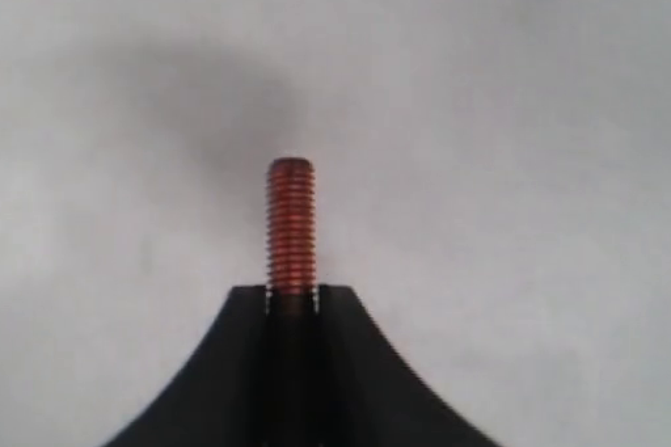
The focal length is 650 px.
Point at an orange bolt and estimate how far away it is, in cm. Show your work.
Pixel: (291, 226)
Edge pixels: (291, 157), (291, 292)
Apparent span = 292 - 157 = 135 px
Physical span ≈ 2.3 cm
Depth = focal length × physical span / apparent span = 650 × 2.3 / 135 = 11.1 cm
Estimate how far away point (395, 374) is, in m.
0.085
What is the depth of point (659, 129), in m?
0.138
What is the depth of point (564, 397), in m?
0.156
